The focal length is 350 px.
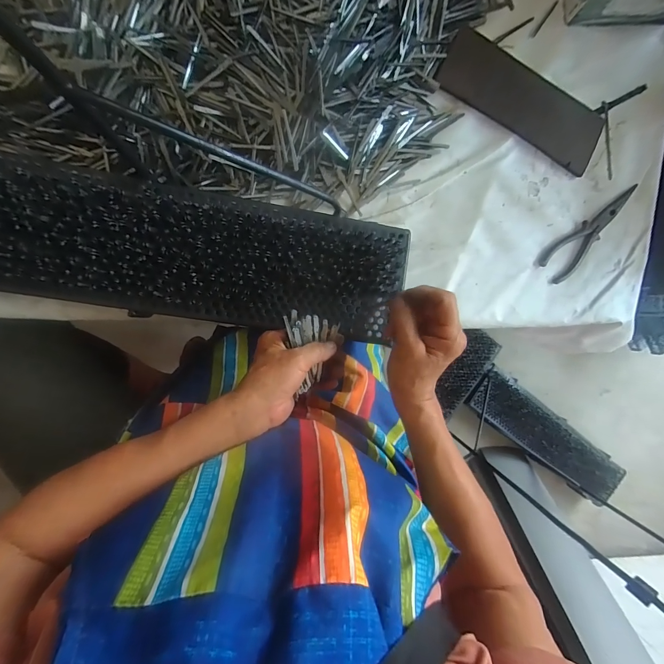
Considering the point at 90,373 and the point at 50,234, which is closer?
the point at 50,234

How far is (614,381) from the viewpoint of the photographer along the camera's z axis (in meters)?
1.180

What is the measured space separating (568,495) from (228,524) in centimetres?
138.9

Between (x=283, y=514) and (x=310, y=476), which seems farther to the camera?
(x=310, y=476)

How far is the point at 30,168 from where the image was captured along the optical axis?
1.169 feet

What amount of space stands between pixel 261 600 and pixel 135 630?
62 mm

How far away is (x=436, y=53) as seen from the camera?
18.72 inches

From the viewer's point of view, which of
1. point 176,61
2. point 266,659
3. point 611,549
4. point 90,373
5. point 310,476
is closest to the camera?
point 266,659

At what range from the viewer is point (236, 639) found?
0.571ft

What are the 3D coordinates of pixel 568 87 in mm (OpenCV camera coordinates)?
(340, -351, 500)

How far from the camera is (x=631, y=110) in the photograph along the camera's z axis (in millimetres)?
519

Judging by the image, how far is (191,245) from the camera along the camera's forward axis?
1.227 feet

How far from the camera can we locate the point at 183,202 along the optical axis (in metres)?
0.378

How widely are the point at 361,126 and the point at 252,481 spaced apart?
44.1cm

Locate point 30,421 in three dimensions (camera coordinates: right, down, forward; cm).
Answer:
(-39.7, 11.8, 45.9)

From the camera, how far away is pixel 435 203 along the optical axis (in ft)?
1.628

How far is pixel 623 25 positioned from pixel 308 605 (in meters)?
0.803

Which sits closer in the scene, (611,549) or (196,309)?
(196,309)

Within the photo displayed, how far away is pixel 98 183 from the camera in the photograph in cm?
36.7

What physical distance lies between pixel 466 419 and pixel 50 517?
999 millimetres

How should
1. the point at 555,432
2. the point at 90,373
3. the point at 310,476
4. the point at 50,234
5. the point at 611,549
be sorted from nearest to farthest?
the point at 310,476 → the point at 50,234 → the point at 90,373 → the point at 555,432 → the point at 611,549

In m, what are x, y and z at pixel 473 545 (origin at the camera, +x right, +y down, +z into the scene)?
(0.135, 0.203, 0.331)

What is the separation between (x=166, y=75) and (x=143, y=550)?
48.0cm
